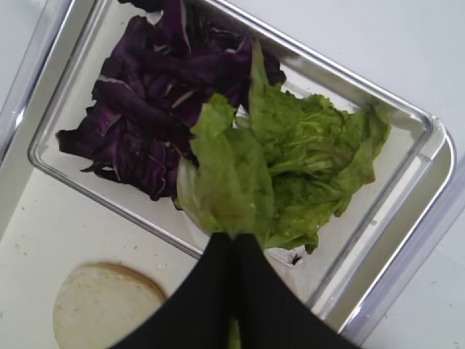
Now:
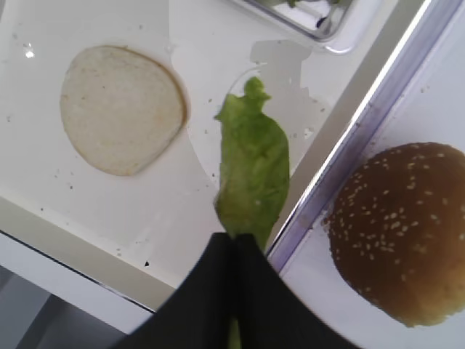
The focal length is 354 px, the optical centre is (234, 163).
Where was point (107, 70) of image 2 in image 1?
[101, 288]
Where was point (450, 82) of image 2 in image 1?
[411, 315]
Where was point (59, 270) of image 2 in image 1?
out of view
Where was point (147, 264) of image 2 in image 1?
out of view
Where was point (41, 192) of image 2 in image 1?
out of view
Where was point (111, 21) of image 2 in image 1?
[109, 240]
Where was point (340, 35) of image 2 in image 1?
[313, 270]
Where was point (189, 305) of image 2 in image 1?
on the gripper
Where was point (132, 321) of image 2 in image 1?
out of view
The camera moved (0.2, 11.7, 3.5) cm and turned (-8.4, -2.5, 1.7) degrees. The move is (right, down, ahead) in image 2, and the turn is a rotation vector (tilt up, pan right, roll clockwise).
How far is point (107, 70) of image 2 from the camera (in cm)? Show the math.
Same point in image 1: (101, 288)
Lens distortion: small
Without the rotation = (101, 288) rotated by (8.4, 2.5, -1.7) degrees = (126, 234)
Disparity in y = 234 − 70 = 164 px
Pixels from centre = 234 − 163 = 71 px
Depth = (focal length × move down − pixels from centre × move ahead) / disparity = (354 × 11.7 − 71 × 3.5) / 164 = (4141.8 − 248.5) / 164 = 3893.3 / 164 = 23.7 cm
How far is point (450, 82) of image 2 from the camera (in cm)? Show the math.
Same point in image 1: (411, 315)
Lens distortion: small
Without the rotation = (411, 315) rotated by (8.4, 2.5, -1.7) degrees = (425, 254)
Disparity in y = 254 − 82 = 172 px
Pixels from centre = 254 − 163 = 91 px
Depth = (focal length × move down − pixels from centre × move ahead) / disparity = (354 × 11.7 − 91 × 3.5) / 172 = (4141.8 − 318.5) / 172 = 3823.3 / 172 = 22.2 cm
